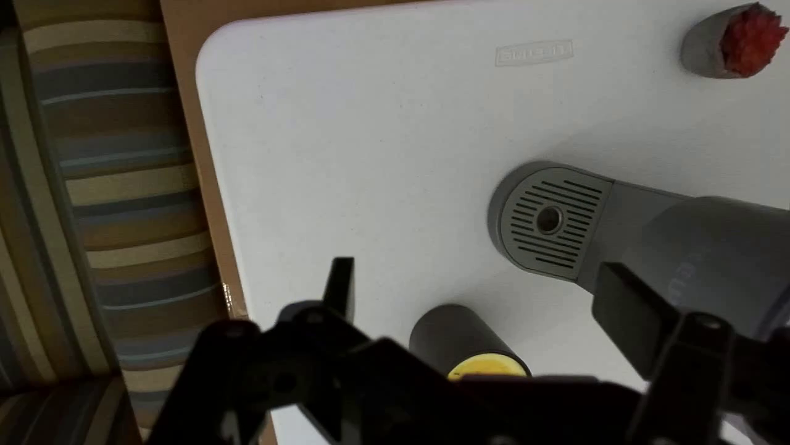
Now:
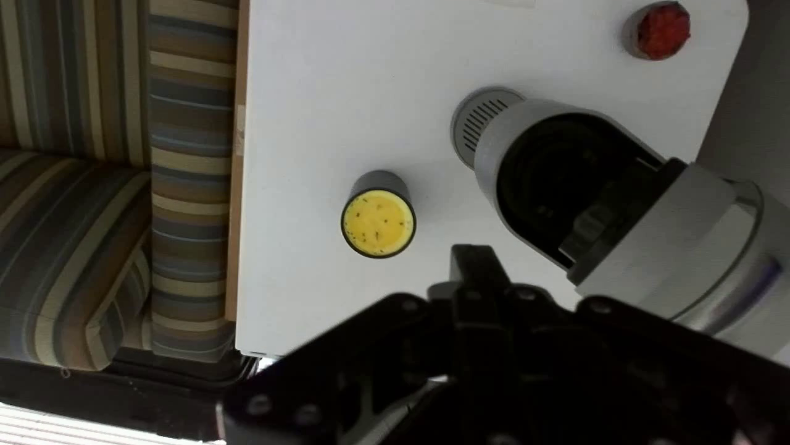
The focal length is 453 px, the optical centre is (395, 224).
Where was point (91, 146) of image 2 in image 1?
[32, 368]
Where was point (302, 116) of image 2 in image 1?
[319, 278]
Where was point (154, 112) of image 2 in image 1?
[112, 328]
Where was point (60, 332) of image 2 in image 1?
out of view
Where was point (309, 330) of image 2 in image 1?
out of view
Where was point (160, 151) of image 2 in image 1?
[134, 373]
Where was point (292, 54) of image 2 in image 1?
[286, 206]
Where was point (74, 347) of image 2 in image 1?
out of view
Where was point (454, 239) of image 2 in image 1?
[548, 355]
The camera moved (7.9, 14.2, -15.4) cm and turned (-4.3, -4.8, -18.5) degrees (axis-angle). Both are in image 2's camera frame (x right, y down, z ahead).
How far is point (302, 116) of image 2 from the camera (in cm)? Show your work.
Match in image 1: (319, 278)
Lens distortion: small
With the camera's turn undone = (319, 278) rotated by (4.3, 4.8, 18.5) degrees = (350, 223)
Parallax in y = 223 - 116 = 107 px
Pixels from centre = 223 - 224 = -1 px
Depth = (focal length * move down - pixels from centre * move ahead) / parallax = (453 * 14.2 - (-1) * (-15.4)) / 107 = (6432.6 - 15.4) / 107 = 6417.2 / 107 = 60.0 cm
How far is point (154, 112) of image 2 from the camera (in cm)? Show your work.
Match in image 1: (112, 328)
Lens distortion: small
With the camera's turn undone = (112, 328) rotated by (4.3, 4.8, 18.5) degrees = (152, 206)
Parallax in y = 206 - 112 = 94 px
Pixels from centre = 206 - 224 = -18 px
Depth = (focal length * move down - pixels from centre * move ahead) / parallax = (453 * 14.2 - (-18) * (-15.4)) / 94 = (6432.6 - 277.2) / 94 = 6155.4 / 94 = 65.5 cm
